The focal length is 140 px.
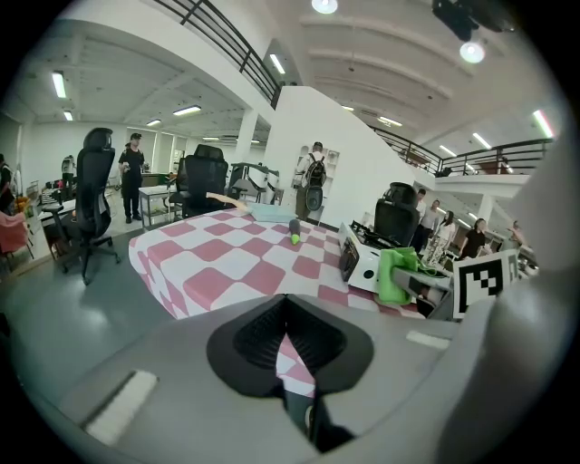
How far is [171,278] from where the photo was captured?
18.7cm

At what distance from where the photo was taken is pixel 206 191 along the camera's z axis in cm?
141.1

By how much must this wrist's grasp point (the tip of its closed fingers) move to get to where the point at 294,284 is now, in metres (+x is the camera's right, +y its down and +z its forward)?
(0.008, 0.052, 0.141)

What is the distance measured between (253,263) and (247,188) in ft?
7.375

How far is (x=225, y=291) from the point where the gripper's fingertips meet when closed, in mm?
140

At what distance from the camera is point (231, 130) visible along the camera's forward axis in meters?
4.179

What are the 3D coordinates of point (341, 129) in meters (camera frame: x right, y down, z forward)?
(1.314, -2.369, 2.668)

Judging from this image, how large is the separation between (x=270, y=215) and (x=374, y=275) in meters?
0.412

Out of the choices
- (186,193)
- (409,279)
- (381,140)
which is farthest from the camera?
(381,140)

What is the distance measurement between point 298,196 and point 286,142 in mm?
1662

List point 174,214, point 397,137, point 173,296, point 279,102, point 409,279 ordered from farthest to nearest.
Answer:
point 397,137 > point 279,102 > point 174,214 > point 173,296 > point 409,279

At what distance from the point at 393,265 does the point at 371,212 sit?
3.373 meters

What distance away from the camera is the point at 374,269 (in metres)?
0.240

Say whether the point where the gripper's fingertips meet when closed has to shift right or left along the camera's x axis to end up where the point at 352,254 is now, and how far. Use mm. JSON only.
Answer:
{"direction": "right", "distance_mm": 138}

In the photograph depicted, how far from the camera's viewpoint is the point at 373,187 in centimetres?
281.4

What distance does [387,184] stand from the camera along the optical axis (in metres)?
2.709

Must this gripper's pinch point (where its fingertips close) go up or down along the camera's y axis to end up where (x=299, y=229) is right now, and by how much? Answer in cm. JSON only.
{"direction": "up", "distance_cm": 5.2}

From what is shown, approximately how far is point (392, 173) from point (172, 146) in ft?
25.859

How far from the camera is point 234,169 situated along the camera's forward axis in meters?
2.374

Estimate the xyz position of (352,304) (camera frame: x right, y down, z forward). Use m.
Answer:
(0.128, 0.144, 0.224)

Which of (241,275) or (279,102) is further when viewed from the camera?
(279,102)

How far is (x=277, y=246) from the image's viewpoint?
0.372 metres

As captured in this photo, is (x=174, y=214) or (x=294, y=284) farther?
(x=174, y=214)

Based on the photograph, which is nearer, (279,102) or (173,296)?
(173,296)

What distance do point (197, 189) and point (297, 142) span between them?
2.726 meters

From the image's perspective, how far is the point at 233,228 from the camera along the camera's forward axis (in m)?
0.402

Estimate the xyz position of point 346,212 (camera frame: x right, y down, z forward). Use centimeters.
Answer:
(147.7, -40.5, 312.7)
